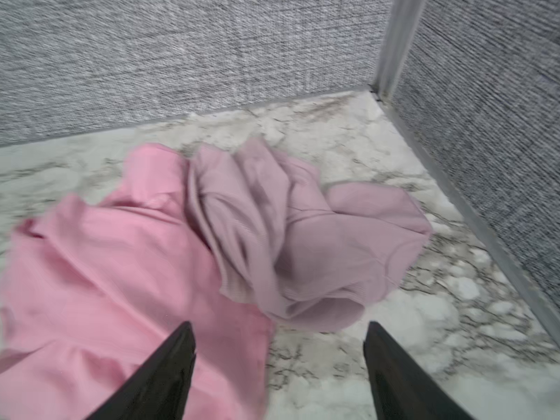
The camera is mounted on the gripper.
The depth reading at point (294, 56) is 41.4 cm.
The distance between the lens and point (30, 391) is 16.0 cm.
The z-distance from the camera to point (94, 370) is 16.8 cm.
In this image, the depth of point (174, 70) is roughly 39.3 cm.
